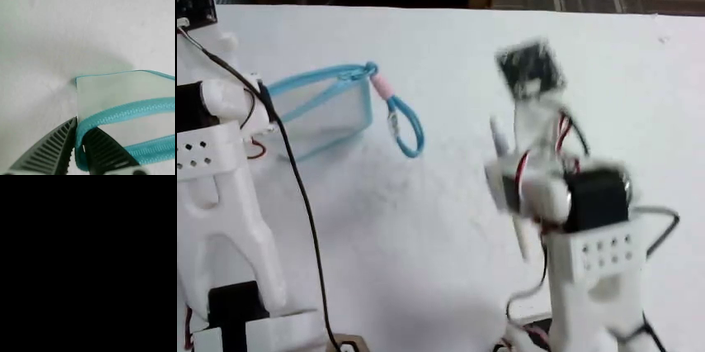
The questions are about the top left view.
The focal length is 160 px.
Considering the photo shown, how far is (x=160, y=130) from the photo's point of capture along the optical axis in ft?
0.845

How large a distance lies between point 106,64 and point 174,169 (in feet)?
0.741

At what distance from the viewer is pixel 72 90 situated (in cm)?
29.1

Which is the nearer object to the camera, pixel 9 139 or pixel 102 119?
pixel 102 119

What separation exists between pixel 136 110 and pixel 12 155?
24.2cm

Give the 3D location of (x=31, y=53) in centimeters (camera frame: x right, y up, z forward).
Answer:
(-9.8, 6.1, 29.1)

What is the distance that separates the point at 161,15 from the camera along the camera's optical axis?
0.312m

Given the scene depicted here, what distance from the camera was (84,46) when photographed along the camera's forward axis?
0.978 feet

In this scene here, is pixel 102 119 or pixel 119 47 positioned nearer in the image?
pixel 102 119

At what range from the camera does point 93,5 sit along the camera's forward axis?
12.02 inches

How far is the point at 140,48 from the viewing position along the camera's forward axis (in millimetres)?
305

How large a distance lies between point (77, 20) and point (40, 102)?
0.531 ft

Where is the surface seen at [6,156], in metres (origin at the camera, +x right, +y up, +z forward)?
(-0.135, -0.114, 0.273)

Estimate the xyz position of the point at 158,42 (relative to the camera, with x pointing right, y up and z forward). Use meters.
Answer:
(0.132, 0.083, 0.307)

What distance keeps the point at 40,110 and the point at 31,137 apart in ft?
0.154

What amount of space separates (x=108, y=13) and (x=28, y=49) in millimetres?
160

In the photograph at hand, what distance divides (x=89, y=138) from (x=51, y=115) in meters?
0.182

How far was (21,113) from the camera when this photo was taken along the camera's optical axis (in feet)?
0.921

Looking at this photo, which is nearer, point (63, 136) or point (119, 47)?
point (63, 136)

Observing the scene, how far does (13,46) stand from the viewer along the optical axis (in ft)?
0.952

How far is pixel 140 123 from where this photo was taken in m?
0.255
